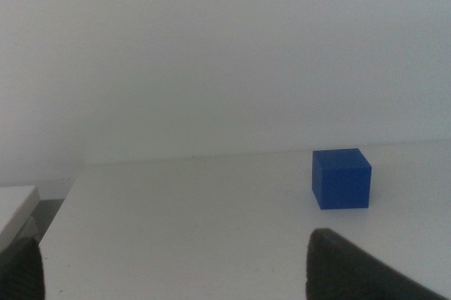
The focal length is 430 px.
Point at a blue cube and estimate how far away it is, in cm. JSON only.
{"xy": [340, 166], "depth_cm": 46.7}
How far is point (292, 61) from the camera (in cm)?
58.1
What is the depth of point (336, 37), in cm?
56.5
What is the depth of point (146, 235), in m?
0.48
